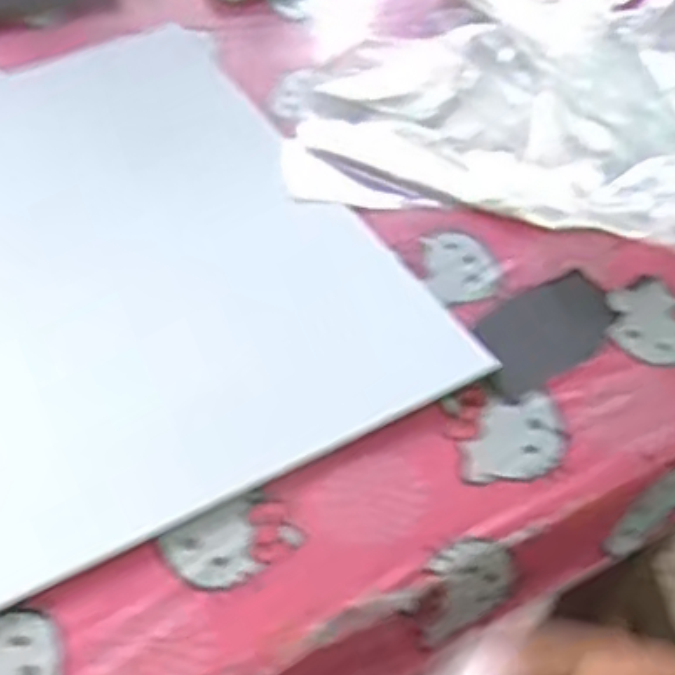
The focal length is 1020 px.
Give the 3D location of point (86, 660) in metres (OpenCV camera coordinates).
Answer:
(-0.130, 0.168, 0.531)

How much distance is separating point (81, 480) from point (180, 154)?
0.277 meters

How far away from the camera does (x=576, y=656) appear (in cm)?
33.3

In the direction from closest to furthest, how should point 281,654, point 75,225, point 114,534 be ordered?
point 281,654, point 114,534, point 75,225

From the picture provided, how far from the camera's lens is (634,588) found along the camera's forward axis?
1.120 metres

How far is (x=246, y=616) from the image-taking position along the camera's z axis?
1.778ft

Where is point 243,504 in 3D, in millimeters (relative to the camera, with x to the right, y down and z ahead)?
(-55, 98, 593)

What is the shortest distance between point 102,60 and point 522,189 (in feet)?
1.326

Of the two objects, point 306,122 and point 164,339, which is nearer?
point 164,339

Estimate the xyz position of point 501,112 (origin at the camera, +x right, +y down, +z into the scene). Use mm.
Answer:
(134, -184, 833)

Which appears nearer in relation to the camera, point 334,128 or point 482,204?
point 482,204

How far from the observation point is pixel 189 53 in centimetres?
92.0

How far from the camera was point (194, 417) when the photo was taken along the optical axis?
737mm

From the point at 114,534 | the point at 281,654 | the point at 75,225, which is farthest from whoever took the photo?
the point at 75,225

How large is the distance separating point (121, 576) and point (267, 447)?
0.189 meters

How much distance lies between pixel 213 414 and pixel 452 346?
184 mm

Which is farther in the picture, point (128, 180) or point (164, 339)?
point (128, 180)

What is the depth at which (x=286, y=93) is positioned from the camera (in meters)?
0.897

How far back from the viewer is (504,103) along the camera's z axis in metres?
0.837

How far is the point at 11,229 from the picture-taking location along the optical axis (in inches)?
31.53

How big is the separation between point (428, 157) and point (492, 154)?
2.03 inches

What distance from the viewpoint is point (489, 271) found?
72.3 centimetres

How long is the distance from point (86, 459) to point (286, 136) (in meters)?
0.300
